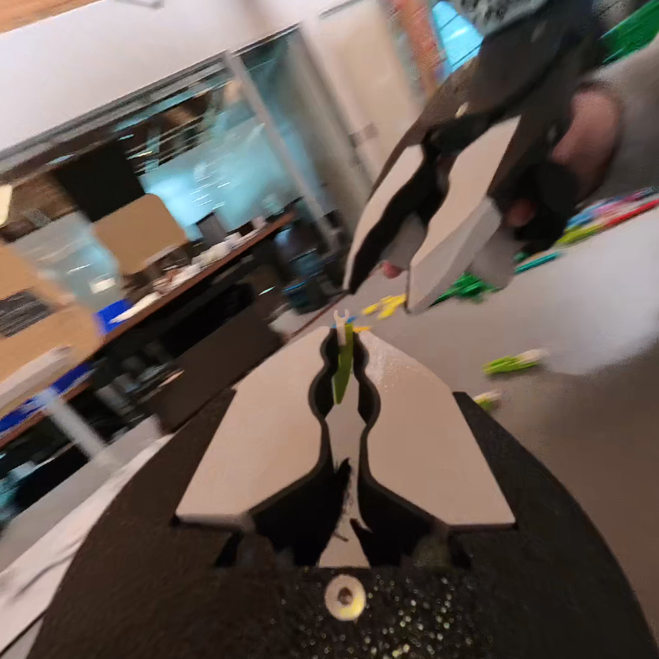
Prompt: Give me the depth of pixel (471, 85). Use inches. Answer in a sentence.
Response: The z-distance from the camera to pixel (471, 85) is 7.4 in.

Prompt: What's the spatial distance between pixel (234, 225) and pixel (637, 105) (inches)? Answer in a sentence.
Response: Going straight from pixel (234, 225) to pixel (637, 105) covers 166.2 in.

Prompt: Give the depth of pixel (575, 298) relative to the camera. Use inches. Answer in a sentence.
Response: From the viewpoint of this photo, pixel (575, 298) is 10.2 in away.

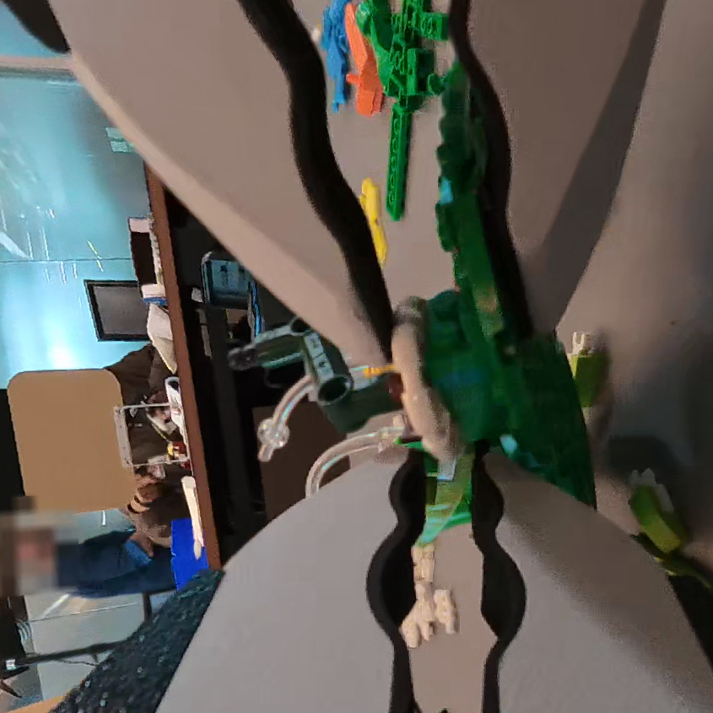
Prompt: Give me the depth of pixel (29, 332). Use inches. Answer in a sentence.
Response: The z-distance from the camera to pixel (29, 332) is 159.7 in.

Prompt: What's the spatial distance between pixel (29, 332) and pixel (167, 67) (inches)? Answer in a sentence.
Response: Going straight from pixel (29, 332) to pixel (167, 67) covers 169.7 in.

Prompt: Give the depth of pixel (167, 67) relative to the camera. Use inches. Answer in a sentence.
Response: From the viewpoint of this photo, pixel (167, 67) is 3.6 in away.

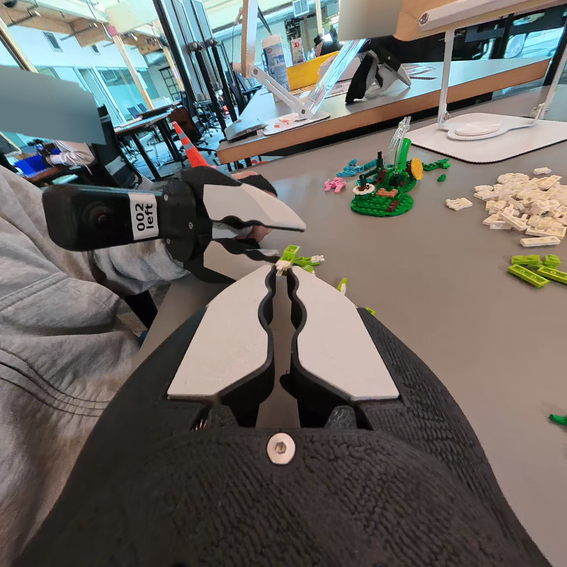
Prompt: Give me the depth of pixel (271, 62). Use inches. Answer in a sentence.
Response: The z-distance from the camera to pixel (271, 62) is 39.8 in.

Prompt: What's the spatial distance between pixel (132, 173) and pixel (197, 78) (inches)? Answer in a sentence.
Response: Going straight from pixel (132, 173) to pixel (197, 78) covers 77.5 in.

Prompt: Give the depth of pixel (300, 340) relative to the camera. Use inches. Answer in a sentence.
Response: From the viewpoint of this photo, pixel (300, 340) is 3.2 in away.

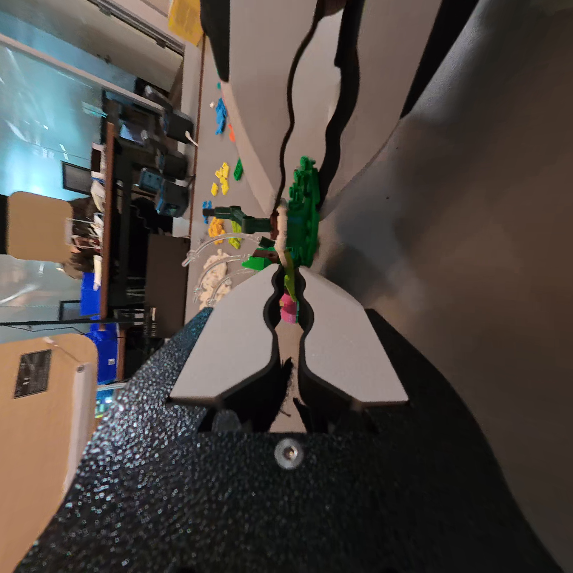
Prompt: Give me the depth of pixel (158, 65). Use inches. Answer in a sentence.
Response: The z-distance from the camera to pixel (158, 65) is 144.9 in.

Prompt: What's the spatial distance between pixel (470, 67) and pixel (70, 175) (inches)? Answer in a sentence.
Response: Going straight from pixel (470, 67) to pixel (70, 175) covers 112.0 in.

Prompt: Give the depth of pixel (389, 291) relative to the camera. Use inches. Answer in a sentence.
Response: From the viewpoint of this photo, pixel (389, 291) is 6.0 in away.

